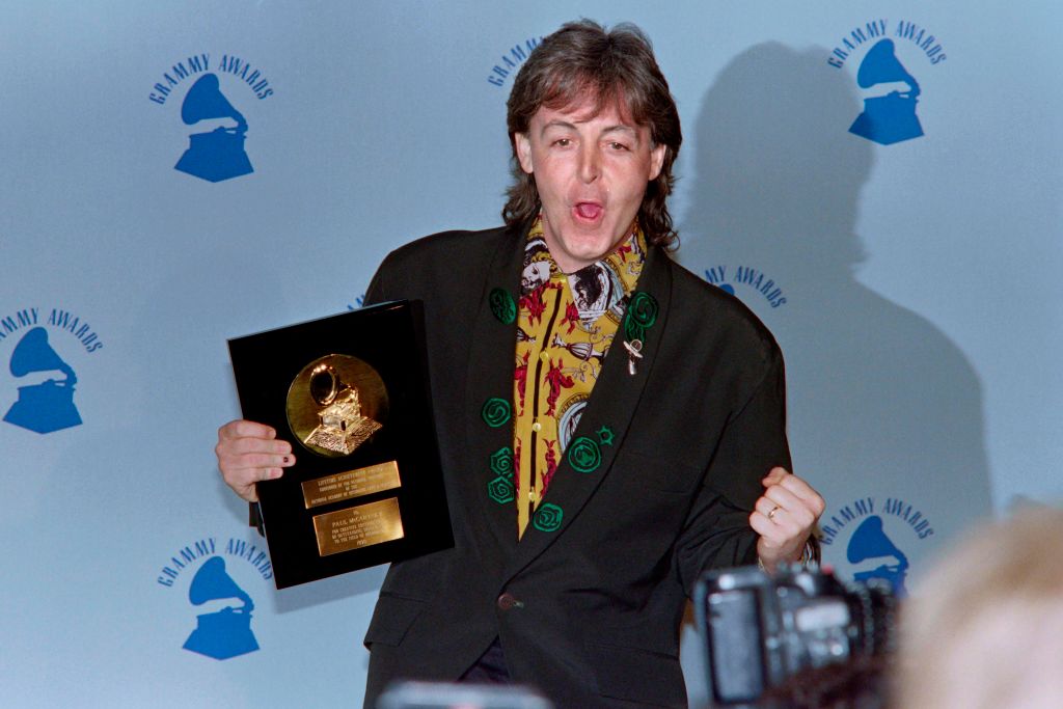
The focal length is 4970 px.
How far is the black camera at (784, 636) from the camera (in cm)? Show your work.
Opposite edges: (696, 614), (896, 614)
Real span: about 18.6 cm
Span in pixels = 896 - 696 = 200 px
Distance = focal length * real span / span in pixels = 4970 * 18.6 / 200 = 462.2 cm
